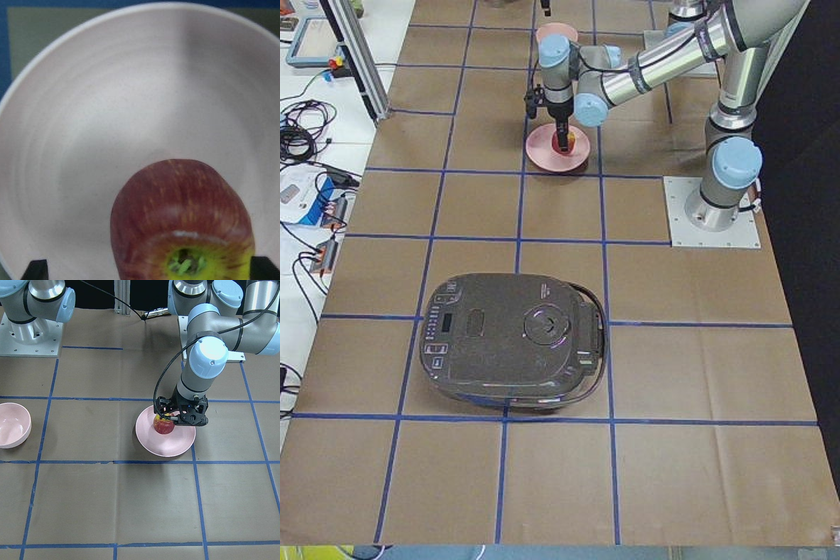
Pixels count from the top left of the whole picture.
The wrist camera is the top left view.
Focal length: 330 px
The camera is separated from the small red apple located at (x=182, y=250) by 0.143 m.
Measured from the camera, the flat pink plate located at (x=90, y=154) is 0.194 m away.
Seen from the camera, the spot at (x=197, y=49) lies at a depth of 0.182 m.
